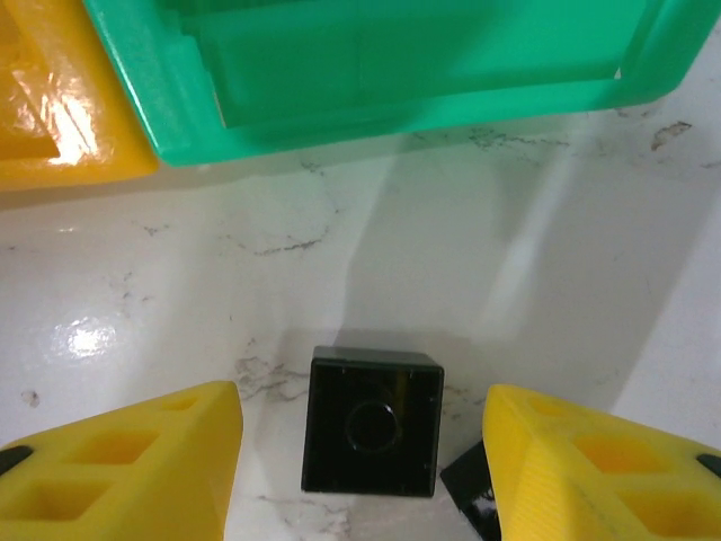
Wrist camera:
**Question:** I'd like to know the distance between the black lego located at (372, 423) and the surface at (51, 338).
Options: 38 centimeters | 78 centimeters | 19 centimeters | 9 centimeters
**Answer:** 9 centimeters

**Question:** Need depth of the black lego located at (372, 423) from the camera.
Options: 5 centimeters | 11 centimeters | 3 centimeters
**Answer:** 11 centimeters

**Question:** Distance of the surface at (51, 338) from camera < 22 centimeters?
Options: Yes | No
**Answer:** Yes

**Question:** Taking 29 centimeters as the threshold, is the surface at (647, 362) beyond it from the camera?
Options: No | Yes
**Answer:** No

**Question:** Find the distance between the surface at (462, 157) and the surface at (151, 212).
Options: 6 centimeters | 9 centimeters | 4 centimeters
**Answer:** 9 centimeters

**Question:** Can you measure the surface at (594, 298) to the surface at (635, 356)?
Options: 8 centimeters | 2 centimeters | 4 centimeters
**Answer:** 2 centimeters

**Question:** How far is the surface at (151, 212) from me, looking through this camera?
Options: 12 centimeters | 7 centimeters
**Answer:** 12 centimeters

